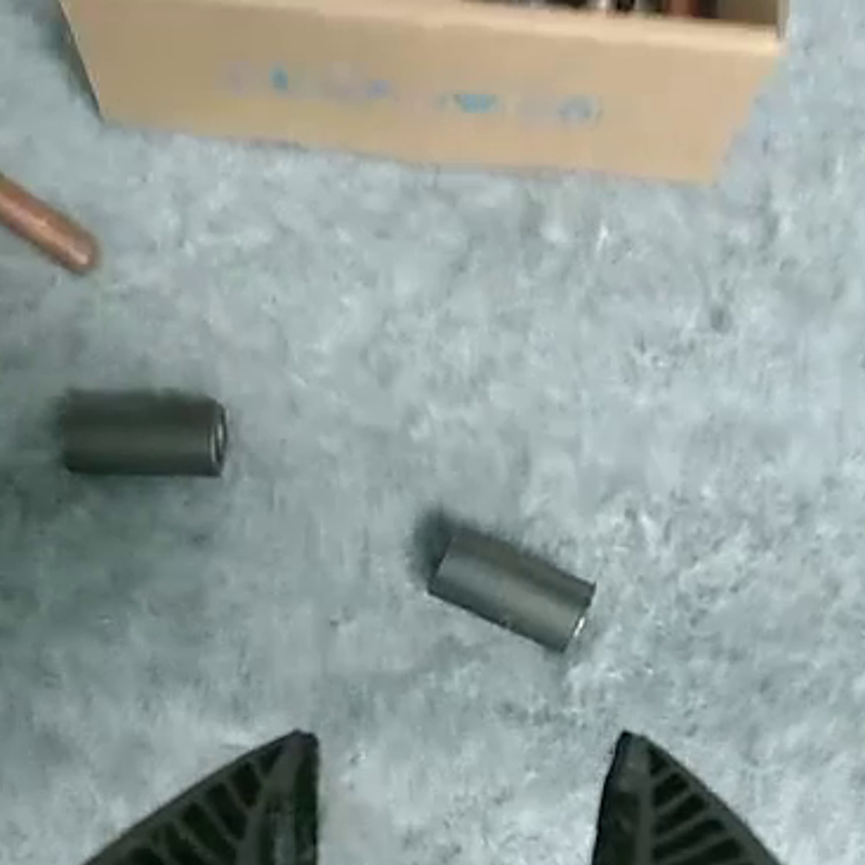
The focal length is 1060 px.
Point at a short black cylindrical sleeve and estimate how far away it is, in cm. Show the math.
Pixel: (142, 439)
Opposite edges: (57, 431), (227, 434)
Span in pixels = √((227 - 57)² + (434 - 431)²) = 170 px
Physical span ≈ 3.7 cm
Distance from the camera = focal length × physical span / span in pixels = 1060 × 3.7 / 170 = 23.1 cm
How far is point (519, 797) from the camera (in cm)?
23.4
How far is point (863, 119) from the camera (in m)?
0.274
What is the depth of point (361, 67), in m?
0.232
